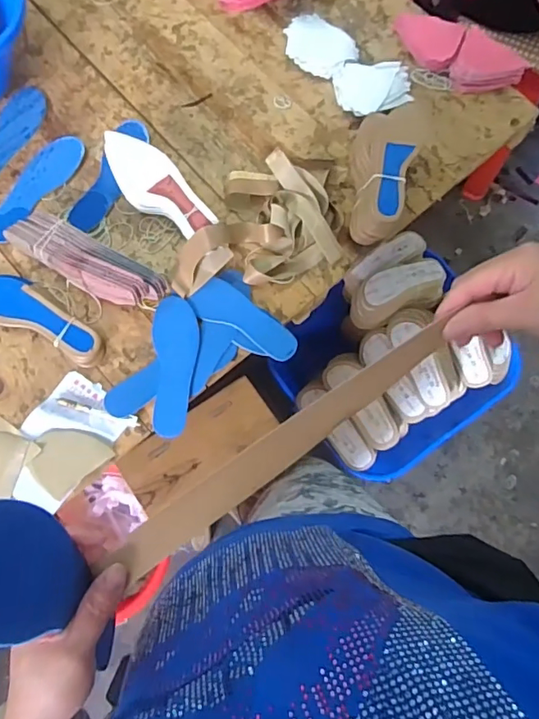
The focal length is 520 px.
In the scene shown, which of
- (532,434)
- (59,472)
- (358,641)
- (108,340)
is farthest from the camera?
(532,434)

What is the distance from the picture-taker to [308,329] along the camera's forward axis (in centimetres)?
159.3

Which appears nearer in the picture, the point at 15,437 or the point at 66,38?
the point at 15,437

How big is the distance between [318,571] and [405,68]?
102.4 cm

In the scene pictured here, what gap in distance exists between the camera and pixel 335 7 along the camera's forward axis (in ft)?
3.616

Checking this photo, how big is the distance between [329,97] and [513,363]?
0.910 metres

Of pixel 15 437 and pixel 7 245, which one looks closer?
pixel 15 437

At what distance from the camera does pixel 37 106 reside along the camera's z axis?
0.968 metres

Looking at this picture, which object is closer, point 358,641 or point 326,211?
point 358,641

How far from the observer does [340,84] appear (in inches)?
40.09

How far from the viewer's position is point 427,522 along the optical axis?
1.503 m

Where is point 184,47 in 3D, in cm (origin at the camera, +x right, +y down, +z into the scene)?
(-17.2, -62.6, 104.1)

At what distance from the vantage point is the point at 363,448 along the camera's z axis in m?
1.329

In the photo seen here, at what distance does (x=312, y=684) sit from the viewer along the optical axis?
0.236 m

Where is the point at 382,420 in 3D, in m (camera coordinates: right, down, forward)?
(0.279, 0.155, 1.301)

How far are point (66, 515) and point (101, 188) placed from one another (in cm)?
78.1

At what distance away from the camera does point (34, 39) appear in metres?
1.014

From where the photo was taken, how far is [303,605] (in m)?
0.285

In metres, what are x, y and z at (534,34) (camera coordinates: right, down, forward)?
(0.685, -0.844, 1.408)

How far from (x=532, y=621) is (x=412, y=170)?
2.821 feet

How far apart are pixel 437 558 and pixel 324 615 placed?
271mm

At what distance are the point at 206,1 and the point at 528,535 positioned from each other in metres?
1.582

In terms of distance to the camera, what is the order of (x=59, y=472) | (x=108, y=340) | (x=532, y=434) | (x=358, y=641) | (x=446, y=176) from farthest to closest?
(x=532, y=434)
(x=446, y=176)
(x=108, y=340)
(x=59, y=472)
(x=358, y=641)
